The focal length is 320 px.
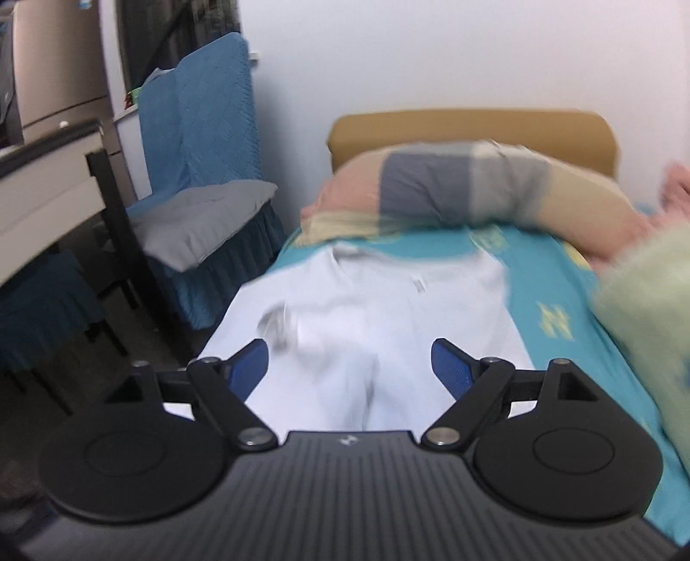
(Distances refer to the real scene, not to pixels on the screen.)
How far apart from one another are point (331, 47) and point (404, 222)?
0.694 meters

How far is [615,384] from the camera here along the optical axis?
243mm

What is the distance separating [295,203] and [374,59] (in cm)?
59.3

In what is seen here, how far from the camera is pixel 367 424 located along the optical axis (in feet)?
0.815

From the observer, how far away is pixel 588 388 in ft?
0.214

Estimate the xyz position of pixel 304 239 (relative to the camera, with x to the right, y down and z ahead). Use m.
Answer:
(-0.087, -0.057, 0.595)

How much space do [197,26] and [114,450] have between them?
1.555m

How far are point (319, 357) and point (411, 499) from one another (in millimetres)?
284

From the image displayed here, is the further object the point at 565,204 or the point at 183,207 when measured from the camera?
the point at 183,207

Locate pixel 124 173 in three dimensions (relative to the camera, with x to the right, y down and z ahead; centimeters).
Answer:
(-125.3, -53.6, 138.8)

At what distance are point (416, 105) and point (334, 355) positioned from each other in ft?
2.698

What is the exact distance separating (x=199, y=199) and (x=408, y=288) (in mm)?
732

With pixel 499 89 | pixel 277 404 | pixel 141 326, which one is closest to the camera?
pixel 277 404

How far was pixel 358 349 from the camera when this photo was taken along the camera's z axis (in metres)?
0.311

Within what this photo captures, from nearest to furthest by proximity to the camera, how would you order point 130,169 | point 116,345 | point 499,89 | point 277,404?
point 277,404
point 499,89
point 116,345
point 130,169

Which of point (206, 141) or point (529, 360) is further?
point (206, 141)

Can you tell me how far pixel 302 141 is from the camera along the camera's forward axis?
103.9 centimetres

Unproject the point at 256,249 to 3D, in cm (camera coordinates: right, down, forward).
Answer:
(-28.6, -6.4, 93.9)

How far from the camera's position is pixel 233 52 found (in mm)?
747

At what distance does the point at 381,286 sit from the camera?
16.16 inches

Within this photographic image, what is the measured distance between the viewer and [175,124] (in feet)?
3.196

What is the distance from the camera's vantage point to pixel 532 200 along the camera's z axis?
49.3 centimetres

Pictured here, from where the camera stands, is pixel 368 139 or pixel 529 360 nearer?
pixel 529 360
